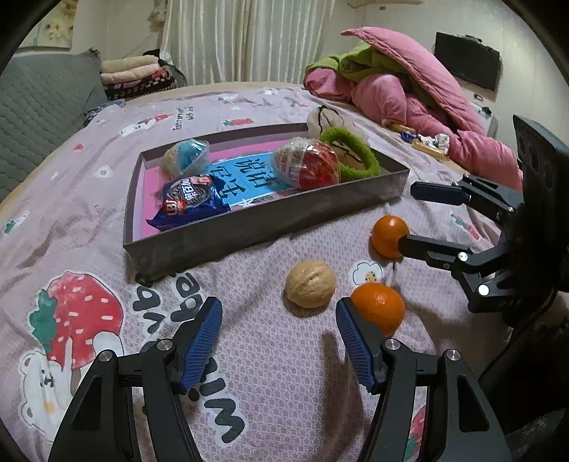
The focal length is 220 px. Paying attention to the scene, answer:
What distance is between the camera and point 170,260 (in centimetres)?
14.3

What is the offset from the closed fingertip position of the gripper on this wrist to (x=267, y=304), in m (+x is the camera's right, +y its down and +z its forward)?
(-0.009, 0.005, 0.012)

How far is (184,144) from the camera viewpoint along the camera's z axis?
0.633 feet

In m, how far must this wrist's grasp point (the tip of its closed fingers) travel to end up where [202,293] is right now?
0.05

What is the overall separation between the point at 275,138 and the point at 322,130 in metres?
0.13

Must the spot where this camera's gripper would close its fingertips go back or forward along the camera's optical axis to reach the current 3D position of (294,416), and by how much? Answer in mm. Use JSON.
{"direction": "back", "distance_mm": 40}

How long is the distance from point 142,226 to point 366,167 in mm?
255

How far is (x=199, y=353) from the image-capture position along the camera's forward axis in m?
0.08

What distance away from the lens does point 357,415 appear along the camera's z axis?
0.09m

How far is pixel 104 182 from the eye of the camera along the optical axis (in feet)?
0.78

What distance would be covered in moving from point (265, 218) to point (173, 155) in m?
0.12

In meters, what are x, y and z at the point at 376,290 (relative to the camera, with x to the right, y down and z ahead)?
(0.059, 0.029, 0.125)

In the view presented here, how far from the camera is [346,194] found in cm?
19.3

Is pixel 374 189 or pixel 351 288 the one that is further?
pixel 374 189

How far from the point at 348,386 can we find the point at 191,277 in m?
0.13

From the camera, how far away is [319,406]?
0.09 meters

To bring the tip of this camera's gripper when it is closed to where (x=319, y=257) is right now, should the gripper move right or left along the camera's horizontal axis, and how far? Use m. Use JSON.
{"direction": "right", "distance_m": 0.031}

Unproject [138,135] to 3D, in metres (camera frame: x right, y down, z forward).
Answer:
(-0.325, -0.246, 0.378)

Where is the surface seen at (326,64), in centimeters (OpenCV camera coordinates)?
(23.1, -90.4, 81.5)

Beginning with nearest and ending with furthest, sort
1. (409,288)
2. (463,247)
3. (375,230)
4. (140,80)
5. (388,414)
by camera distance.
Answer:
(388,414) → (463,247) → (409,288) → (375,230) → (140,80)

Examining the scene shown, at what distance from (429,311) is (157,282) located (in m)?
0.21

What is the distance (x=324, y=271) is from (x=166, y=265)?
111 mm

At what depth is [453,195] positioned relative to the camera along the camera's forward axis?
6.09 inches

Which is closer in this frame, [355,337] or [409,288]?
[355,337]

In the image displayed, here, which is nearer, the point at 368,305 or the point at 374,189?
the point at 368,305

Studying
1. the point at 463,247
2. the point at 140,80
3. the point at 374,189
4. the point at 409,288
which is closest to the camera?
the point at 463,247

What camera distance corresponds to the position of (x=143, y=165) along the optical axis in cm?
26.3
